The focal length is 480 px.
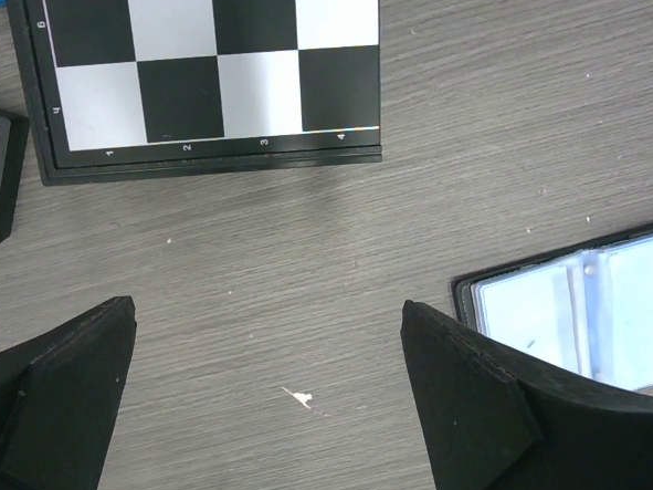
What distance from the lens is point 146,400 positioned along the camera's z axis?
0.287m

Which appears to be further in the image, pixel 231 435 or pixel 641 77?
pixel 231 435

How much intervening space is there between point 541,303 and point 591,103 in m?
0.113

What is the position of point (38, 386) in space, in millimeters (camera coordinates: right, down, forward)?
(-53, 26, 82)

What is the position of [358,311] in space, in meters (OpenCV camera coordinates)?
(0.018, 0.039, 0.288)

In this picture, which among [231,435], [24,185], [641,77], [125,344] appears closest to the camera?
[125,344]

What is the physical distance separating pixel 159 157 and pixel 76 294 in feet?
0.359

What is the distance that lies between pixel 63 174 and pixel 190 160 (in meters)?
0.059

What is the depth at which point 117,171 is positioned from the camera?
21.3 cm

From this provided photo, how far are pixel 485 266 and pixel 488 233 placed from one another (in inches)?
0.76

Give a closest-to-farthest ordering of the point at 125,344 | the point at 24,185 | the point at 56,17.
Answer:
the point at 125,344 → the point at 56,17 → the point at 24,185

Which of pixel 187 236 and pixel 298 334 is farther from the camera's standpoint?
pixel 298 334

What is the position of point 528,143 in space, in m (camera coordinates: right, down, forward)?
(0.109, -0.055, 0.273)

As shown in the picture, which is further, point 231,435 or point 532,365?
point 231,435

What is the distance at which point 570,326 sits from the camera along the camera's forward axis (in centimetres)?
29.7

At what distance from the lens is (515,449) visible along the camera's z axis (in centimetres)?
8.3

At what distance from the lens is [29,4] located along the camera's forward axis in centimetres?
18.9

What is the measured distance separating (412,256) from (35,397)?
0.226 metres

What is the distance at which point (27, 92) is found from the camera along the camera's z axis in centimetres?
19.7

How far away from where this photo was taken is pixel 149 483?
0.996 feet

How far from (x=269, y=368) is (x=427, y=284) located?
0.353 ft

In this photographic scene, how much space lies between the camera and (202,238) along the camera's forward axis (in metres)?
0.264

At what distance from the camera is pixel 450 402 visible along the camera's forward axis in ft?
0.365
